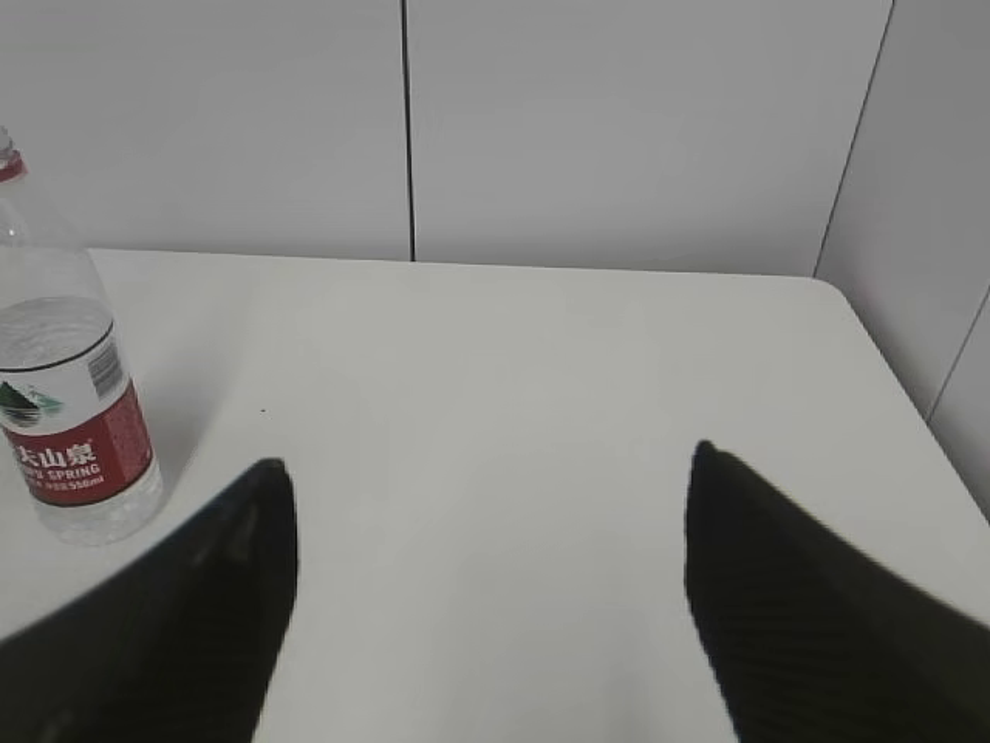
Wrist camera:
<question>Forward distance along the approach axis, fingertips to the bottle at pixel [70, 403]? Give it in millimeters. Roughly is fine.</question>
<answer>226 millimeters.</answer>
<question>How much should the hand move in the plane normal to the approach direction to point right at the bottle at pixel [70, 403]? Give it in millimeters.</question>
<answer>196 millimeters to the left and 103 millimeters down.</answer>
